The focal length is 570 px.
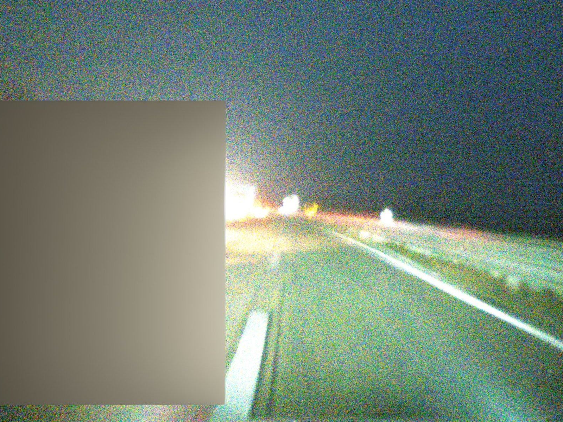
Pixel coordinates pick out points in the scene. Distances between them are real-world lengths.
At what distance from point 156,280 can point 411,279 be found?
561 centimetres

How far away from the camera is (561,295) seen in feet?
31.7

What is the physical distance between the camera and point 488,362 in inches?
227

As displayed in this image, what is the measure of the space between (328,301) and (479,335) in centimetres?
282

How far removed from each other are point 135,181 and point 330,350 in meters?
5.21

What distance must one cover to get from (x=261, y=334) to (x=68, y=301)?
401 centimetres

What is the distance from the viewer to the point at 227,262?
1613 centimetres

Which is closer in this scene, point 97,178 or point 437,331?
point 437,331

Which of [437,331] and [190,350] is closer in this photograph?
[190,350]

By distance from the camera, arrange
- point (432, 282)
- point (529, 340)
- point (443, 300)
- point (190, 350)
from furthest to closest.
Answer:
point (432, 282)
point (443, 300)
point (529, 340)
point (190, 350)

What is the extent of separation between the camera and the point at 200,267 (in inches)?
522

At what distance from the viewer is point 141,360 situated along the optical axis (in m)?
5.78

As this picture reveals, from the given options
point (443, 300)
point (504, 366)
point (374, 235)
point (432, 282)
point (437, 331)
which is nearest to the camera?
point (504, 366)

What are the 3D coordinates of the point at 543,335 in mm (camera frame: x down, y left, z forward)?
(1506, -3315, 7069)

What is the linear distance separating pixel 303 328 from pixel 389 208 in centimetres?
1796

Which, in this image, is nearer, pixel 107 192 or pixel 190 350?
pixel 190 350

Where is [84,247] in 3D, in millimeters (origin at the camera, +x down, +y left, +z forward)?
(587, 3347, 9848)

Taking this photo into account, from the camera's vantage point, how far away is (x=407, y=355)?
6.01m

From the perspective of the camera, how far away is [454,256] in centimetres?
1453

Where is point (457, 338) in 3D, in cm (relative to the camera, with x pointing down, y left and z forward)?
(147, -213, 678)

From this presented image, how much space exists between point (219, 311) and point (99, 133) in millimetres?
41961

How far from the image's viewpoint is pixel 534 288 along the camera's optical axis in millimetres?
9780

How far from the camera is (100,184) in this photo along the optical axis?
9.93 metres
